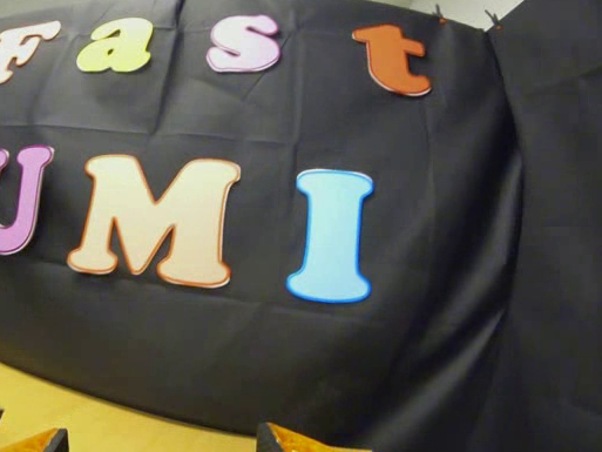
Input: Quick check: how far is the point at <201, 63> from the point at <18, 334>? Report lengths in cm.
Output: 92.1 centimetres
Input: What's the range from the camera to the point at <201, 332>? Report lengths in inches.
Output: 27.9 inches
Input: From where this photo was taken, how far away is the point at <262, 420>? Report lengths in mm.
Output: 685 millimetres
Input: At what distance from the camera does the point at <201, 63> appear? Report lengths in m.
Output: 0.871 metres
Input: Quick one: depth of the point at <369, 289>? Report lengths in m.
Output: 0.753 metres
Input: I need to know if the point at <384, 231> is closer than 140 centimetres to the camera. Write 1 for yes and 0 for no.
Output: 1
